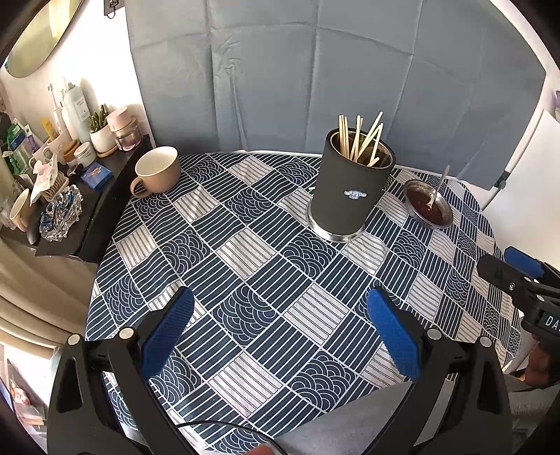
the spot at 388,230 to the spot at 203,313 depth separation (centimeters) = 11.1
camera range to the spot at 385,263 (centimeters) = 35.2
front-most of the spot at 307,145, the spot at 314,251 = spot at 314,251
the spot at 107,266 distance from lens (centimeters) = 30.2
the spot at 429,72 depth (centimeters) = 28.7
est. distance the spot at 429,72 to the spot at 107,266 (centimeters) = 76.4
